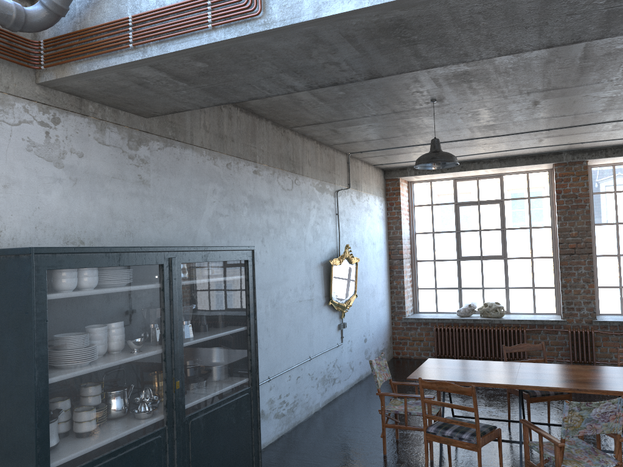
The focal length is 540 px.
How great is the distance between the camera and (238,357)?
4.75 meters

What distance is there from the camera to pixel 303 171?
24.8ft

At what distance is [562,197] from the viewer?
32.5ft

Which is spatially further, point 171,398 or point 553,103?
point 553,103

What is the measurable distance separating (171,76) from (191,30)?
594 millimetres

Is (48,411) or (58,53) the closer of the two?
(48,411)

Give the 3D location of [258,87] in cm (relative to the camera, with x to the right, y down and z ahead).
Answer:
(-38, -106, 391)

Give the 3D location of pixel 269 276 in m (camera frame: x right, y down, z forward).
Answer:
(-0.51, 0.52, 6.49)

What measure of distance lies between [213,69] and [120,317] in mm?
1717

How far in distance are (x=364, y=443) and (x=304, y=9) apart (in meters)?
4.97

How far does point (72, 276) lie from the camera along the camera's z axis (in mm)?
3162

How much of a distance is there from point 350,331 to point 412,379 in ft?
11.3

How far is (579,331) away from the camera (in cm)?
955

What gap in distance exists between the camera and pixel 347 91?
5.68m

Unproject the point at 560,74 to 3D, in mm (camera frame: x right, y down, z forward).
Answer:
(2480, -1584, 5372)

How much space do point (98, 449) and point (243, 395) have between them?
164 cm

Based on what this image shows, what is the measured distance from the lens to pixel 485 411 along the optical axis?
7224mm

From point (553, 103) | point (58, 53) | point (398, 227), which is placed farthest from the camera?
point (398, 227)

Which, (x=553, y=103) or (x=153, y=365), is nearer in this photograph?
(x=153, y=365)

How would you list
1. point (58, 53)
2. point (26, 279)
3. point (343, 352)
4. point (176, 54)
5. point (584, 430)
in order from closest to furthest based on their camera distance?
point (26, 279)
point (176, 54)
point (58, 53)
point (584, 430)
point (343, 352)

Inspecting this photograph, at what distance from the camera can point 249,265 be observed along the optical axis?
4942 millimetres

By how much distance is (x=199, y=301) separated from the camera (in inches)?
168

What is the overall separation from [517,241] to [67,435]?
9.67 metres
